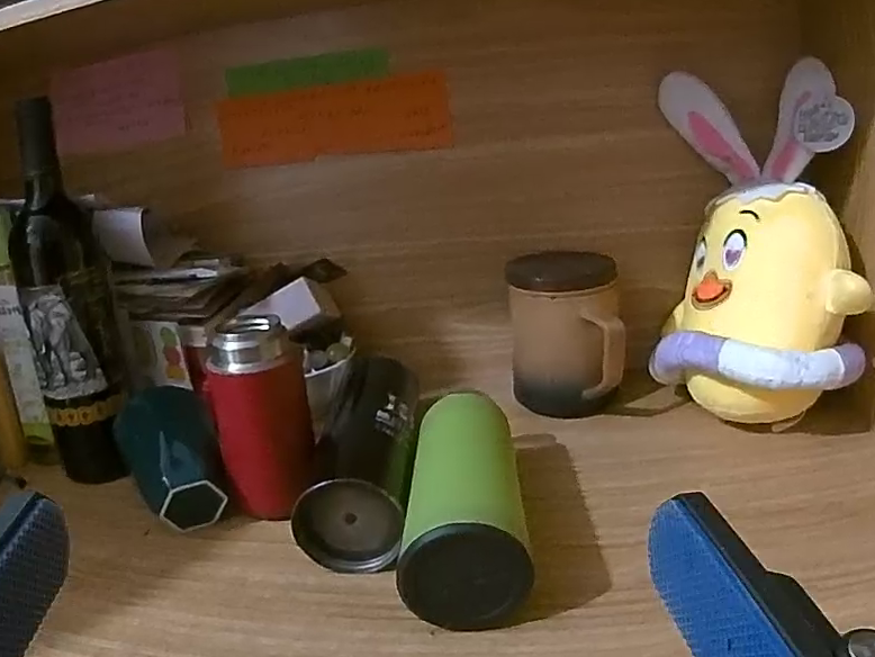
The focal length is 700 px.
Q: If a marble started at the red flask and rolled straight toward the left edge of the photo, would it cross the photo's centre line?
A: No
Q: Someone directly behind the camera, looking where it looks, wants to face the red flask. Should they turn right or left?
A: Left
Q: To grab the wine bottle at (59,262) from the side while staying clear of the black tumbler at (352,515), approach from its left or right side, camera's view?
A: Left
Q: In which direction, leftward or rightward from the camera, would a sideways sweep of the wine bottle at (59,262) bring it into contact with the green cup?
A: Rightward
